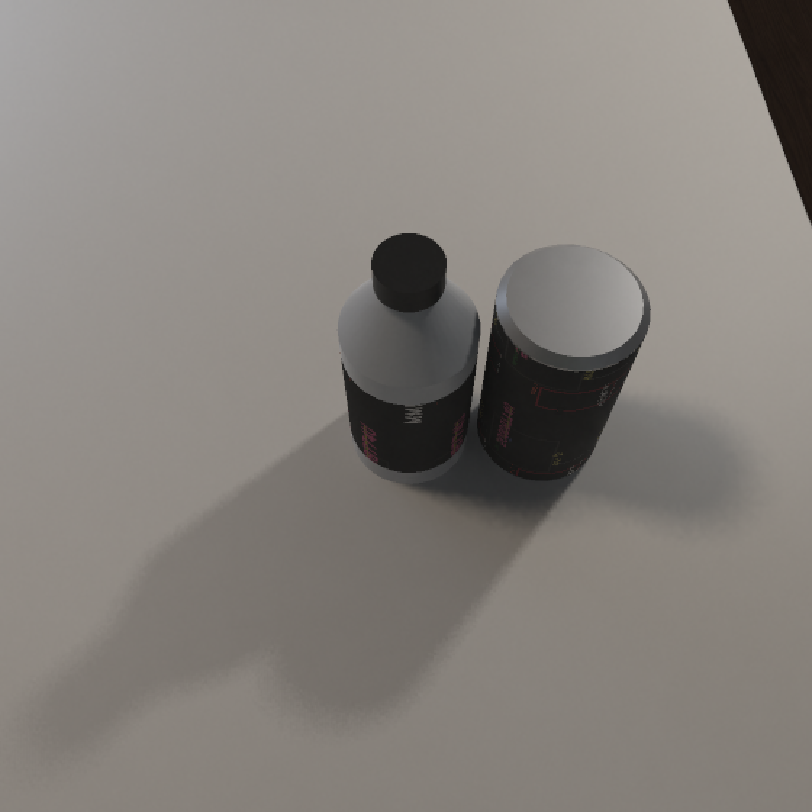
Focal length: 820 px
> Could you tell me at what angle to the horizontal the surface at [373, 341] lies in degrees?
57
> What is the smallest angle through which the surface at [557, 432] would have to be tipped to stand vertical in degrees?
0
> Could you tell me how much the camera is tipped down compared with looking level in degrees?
61
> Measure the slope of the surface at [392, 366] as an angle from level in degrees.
57
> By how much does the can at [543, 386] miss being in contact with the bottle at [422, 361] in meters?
0.005
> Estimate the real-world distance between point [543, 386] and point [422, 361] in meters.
0.054
